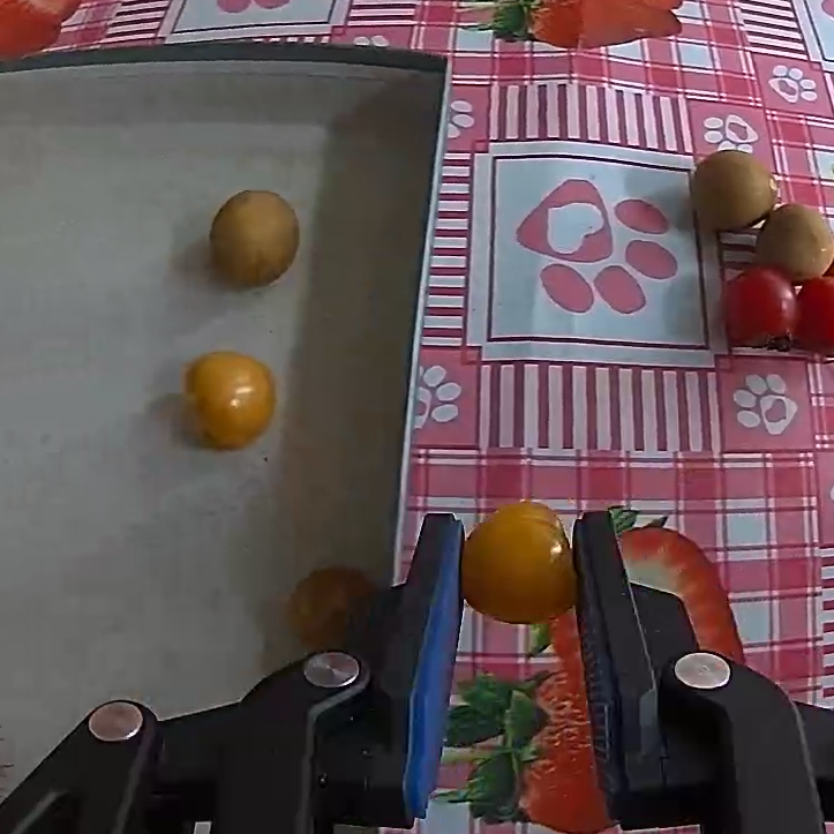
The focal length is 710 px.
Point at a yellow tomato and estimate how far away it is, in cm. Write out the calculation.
Location: (519, 562)
Edge pixels: (518, 502), (518, 624)
Size in the image = 624 - 502 = 122 px
Real size ≈ 2.1 cm
Depth = focal length × real size / size in the image = 710 × 2.1 / 122 = 12.2 cm
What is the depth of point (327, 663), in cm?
7.9
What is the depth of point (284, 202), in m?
0.189
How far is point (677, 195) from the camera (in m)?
0.219
